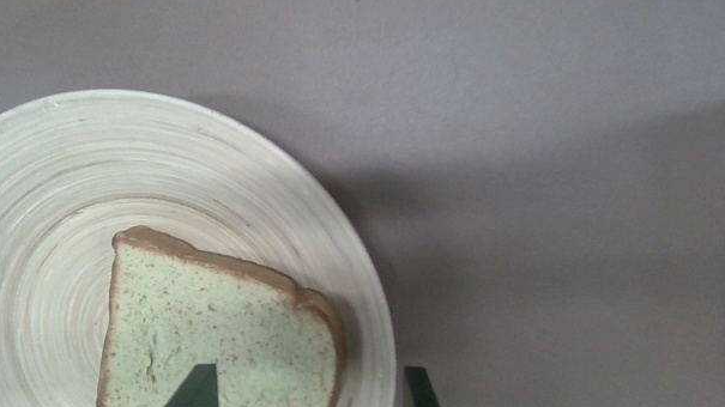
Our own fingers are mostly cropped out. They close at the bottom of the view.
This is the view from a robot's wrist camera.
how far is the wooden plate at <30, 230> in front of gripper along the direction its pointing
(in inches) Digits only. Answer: 4.3
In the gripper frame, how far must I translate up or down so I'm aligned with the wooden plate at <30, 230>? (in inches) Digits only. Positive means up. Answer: 1.6
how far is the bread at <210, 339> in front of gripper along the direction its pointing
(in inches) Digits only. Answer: 3.8
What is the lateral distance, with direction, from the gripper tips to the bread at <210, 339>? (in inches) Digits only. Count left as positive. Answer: 2.5
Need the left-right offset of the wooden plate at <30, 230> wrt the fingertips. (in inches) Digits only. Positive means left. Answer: 6.7
